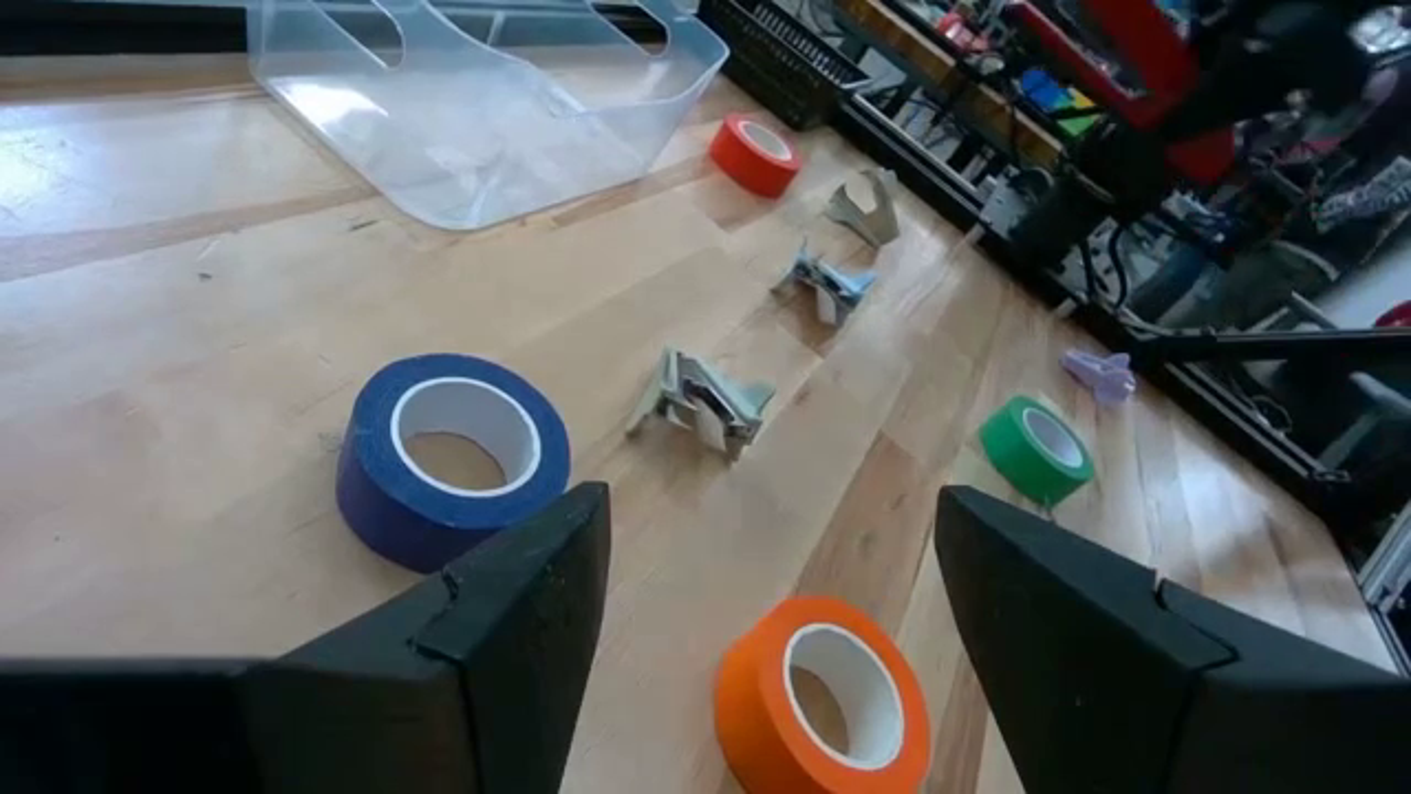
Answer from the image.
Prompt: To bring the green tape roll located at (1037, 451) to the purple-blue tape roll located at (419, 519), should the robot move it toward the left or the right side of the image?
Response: left

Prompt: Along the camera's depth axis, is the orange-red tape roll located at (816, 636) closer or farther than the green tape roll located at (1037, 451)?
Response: closer

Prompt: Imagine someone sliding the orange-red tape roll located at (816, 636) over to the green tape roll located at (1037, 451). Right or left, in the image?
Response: right

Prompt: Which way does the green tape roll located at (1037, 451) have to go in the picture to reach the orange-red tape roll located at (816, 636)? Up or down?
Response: down

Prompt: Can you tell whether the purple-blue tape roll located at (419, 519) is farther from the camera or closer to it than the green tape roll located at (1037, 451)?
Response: closer

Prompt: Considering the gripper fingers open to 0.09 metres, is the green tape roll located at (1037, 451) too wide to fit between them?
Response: nope

